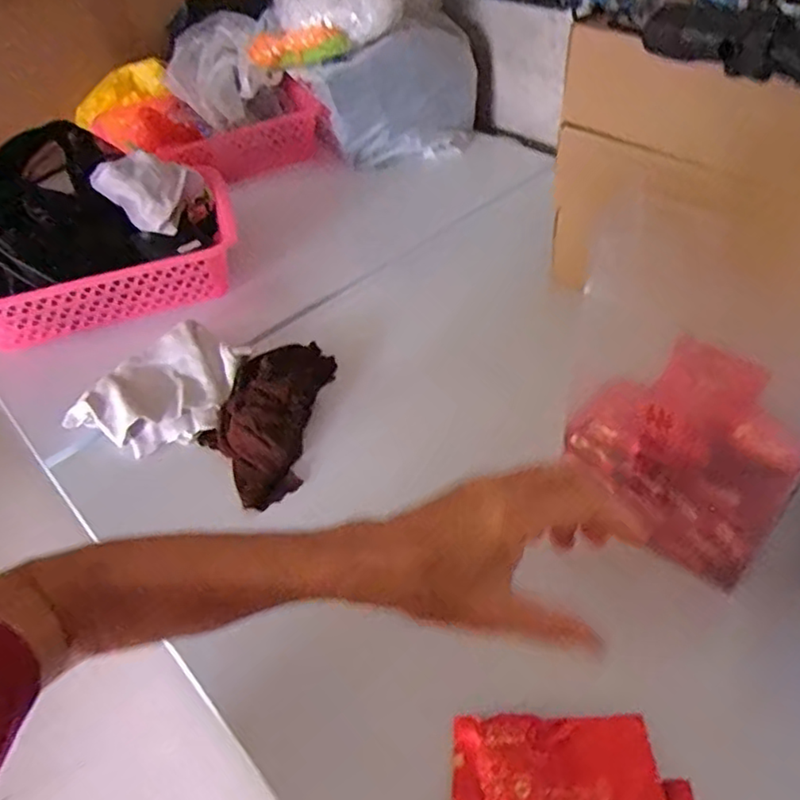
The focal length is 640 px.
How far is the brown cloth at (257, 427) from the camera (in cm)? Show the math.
Opposite edges: (332, 355), (242, 506)
True span ≈ 15.6 cm
Span in the image = √((332 − 242)² + (506 − 355)²) = 176 px
Distance from the camera = focal length × true span / span in the image = 640 × 15.6 / 176 = 56.7 cm
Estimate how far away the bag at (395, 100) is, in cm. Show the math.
Opposite edges: (333, 131), (476, 67)
True span ≈ 22.2 cm
Span in the image = √((476 − 333)² + (131 − 67)²) = 157 px
Distance from the camera = focal length × true span / span in the image = 640 × 22.2 / 157 = 90.5 cm
